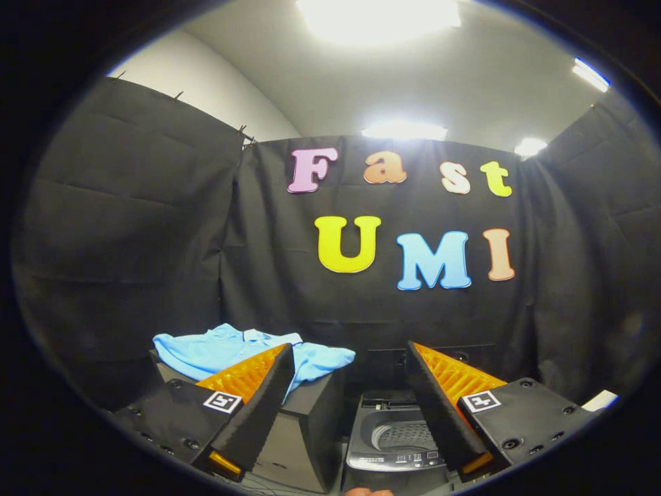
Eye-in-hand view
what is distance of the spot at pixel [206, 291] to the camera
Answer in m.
0.923 meters.
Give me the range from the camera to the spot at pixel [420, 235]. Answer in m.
1.014 meters.
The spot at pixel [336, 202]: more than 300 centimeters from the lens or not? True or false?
False.
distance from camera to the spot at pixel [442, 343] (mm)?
873 millimeters.
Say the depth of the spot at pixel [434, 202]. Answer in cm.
103.8 centimeters.
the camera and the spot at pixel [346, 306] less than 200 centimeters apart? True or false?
True.
